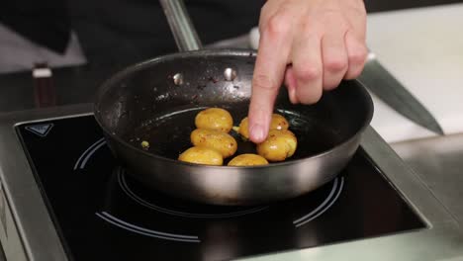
1. What's the overall length of the potato at (273, 125)?
46 mm
2. Tell me the distance from the viewpoint to the potato at (273, 125).
997 mm
3. Can you estimate how long the pan rim is?
231 mm
